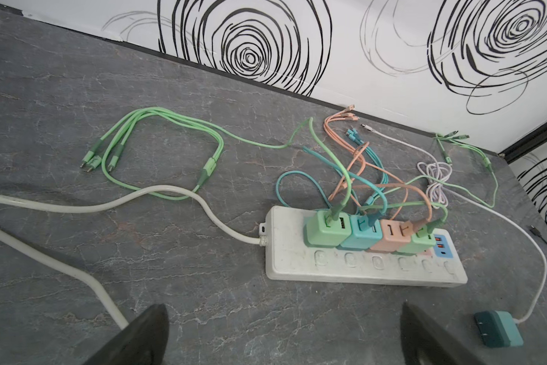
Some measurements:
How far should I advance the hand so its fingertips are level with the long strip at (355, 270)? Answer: 161 mm
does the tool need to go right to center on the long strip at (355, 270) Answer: yes
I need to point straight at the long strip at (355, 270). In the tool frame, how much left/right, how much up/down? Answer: right by 89 mm, down by 150 mm
